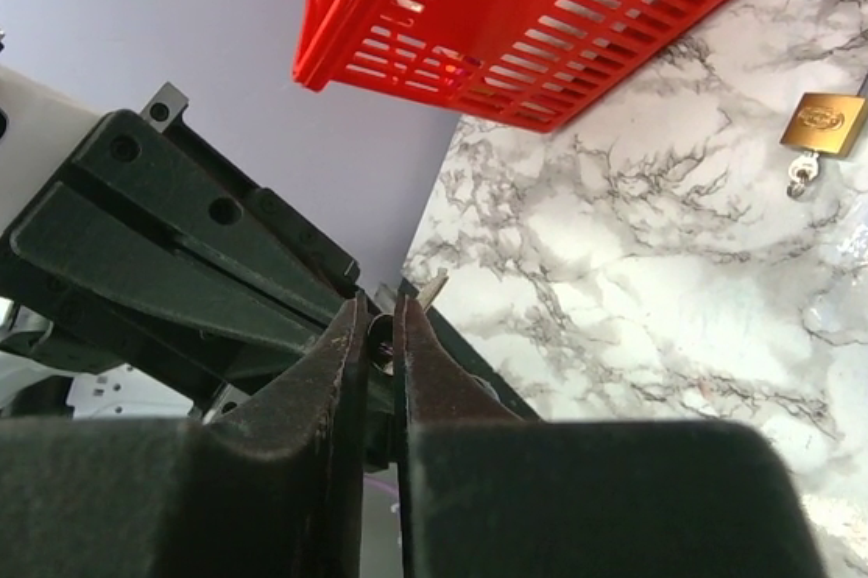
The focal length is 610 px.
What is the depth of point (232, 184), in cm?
21.6
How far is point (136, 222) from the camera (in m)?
0.173
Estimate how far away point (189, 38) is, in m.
0.671
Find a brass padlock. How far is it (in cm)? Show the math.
Pixel: (826, 123)
Edge pixels: (803, 97), (861, 127)
Size in the image = sqrt((861 - 803)**2 + (127 - 97)**2) = 65 px
Real size ~ 3.5 cm
Depth = focal length * real size / size in the image = 610 * 3.5 / 65 = 32.8 cm
